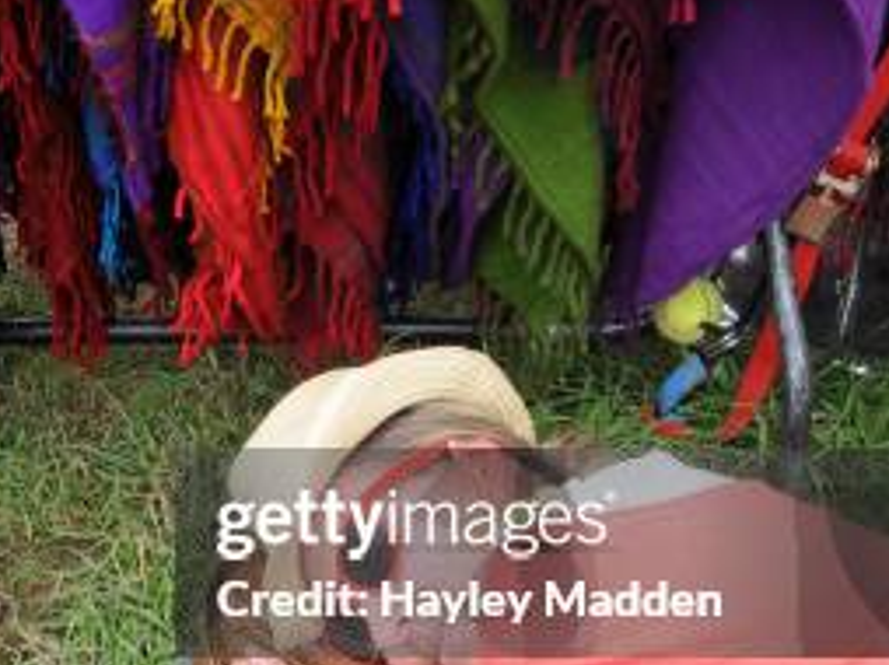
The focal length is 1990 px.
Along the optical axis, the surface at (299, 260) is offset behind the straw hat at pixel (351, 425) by 0.5m.
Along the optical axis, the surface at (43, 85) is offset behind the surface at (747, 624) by 0.5m.
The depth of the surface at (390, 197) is 2.0m.
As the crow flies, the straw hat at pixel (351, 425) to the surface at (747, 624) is 0.3m.
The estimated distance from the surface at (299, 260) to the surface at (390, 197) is 0.1m.
